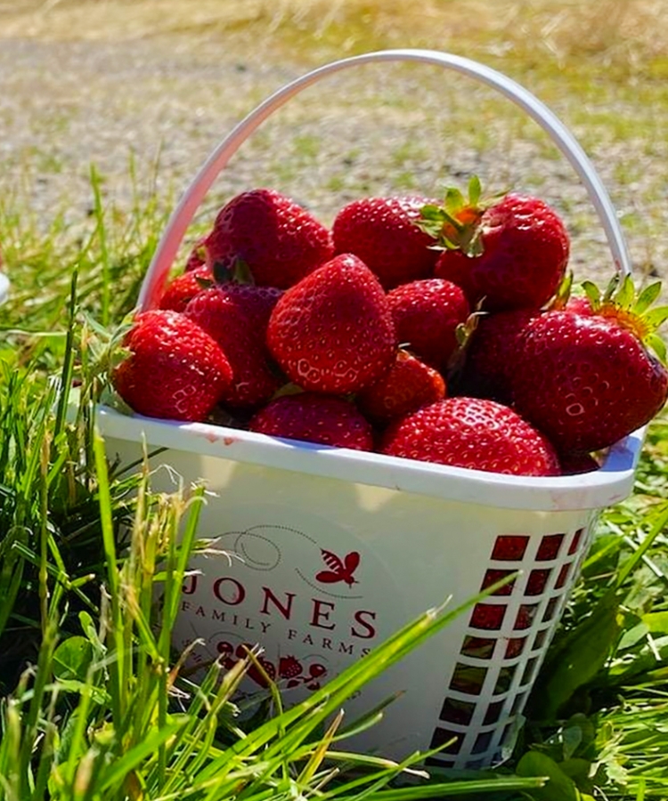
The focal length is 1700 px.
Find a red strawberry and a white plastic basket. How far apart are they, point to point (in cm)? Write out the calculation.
Red strawberry: pixel (472, 438), depth ≈ 45.9 cm
White plastic basket: pixel (381, 530), depth ≈ 46.2 cm
Difference in the image plane ≈ 3.5 cm
Depth difference = 46.2 - 45.9 = 0.3 cm
Total distance = sqrt(difference in the image plane^2 + depth difference^2) = sqrt(3.5^2 + 0.3^2) = 3.5 cm
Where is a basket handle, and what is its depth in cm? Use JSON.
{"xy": [310, 78], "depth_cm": 52.5}
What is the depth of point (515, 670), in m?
0.479
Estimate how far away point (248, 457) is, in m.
0.458
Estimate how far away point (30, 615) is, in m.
0.467
